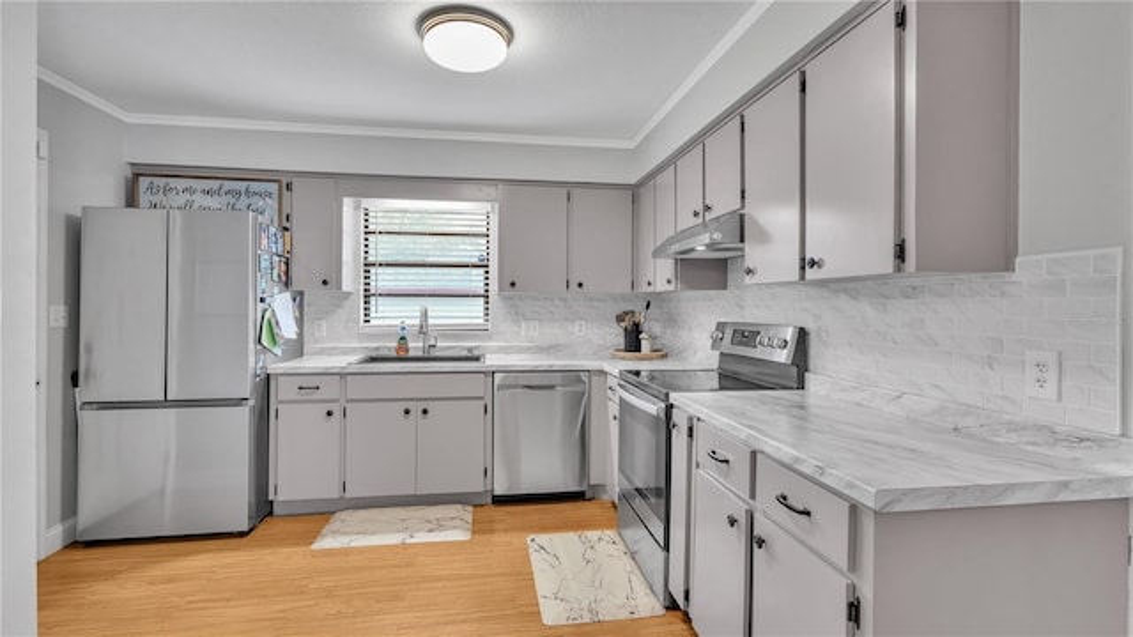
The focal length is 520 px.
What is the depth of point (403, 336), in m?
3.70
